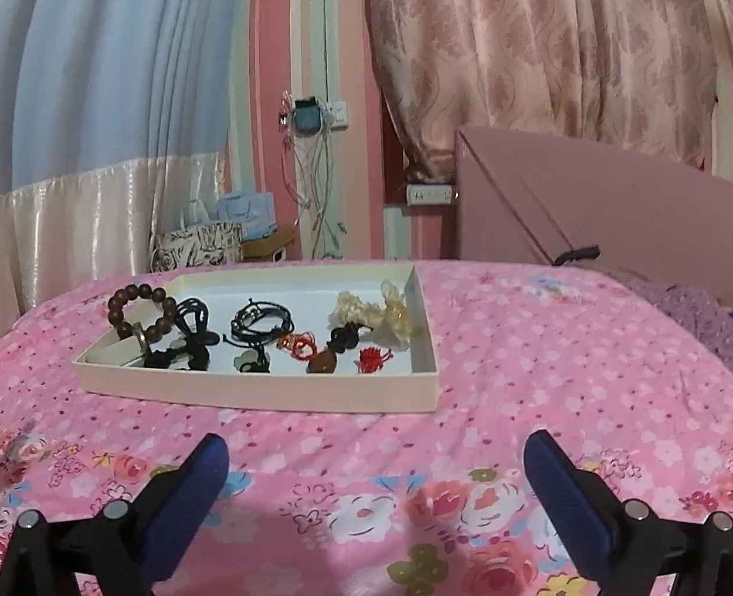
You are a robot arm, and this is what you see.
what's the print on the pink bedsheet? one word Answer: Floral
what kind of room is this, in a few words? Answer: a bedroom
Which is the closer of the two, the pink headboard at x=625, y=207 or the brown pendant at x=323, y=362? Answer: Closer: the brown pendant
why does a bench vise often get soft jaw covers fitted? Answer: Soft jaw covers keep the vise from marring or denting the workpiece.
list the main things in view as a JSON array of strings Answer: ["shallow box", "bead bracelet", "black cords", "red knotted charms", "brown pendant", "bedsheet", "curtains", "headboard", "wall socket", "cables", "gripper fingers"]
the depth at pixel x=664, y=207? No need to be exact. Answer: I'd estimate 94 centimeters.
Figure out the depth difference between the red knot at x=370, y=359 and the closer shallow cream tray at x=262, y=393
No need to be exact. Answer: I'd say 5 centimeters.
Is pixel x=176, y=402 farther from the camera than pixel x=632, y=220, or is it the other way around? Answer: Probably pixel x=632, y=220.
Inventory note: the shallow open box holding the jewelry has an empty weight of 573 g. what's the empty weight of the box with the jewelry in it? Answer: The box weighs 573 g empty.
